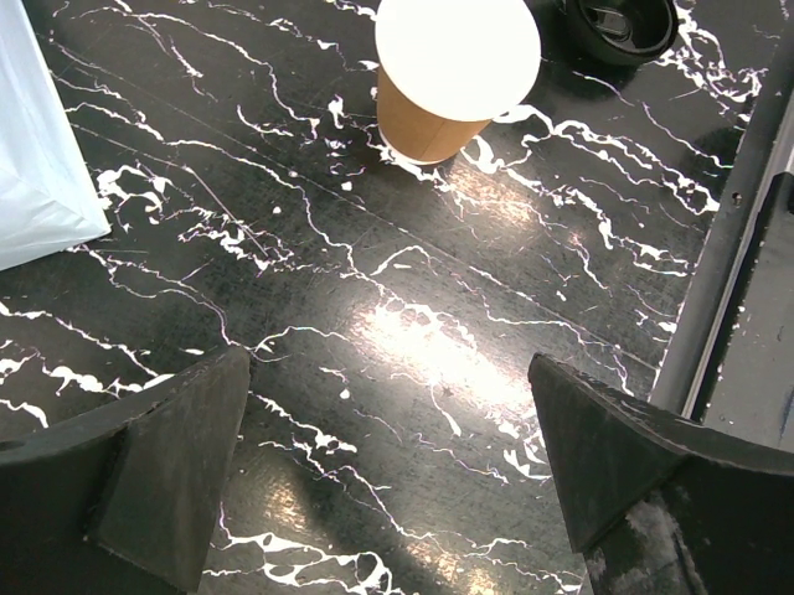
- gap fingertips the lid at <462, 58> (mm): 176
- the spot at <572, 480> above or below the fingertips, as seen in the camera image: below
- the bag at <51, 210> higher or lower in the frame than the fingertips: higher
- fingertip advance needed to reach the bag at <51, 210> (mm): 104
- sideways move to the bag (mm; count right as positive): -170
